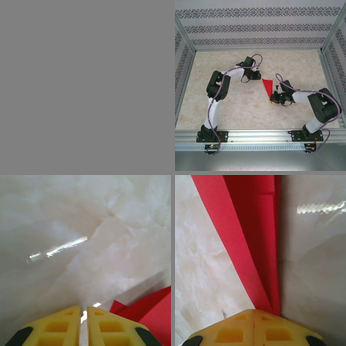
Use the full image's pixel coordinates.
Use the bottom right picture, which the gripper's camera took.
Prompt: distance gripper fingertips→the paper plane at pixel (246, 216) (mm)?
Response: around 59 millimetres

